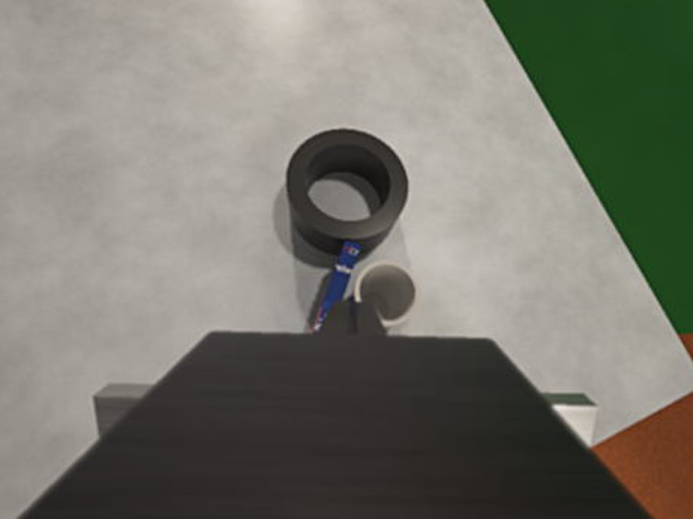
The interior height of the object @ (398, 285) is 6.0 cm.
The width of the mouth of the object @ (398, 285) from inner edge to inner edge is 4.5 cm.
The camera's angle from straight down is 18°.
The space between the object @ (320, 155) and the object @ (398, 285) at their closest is 2.7 cm.
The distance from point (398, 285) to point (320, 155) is 13.8 cm.
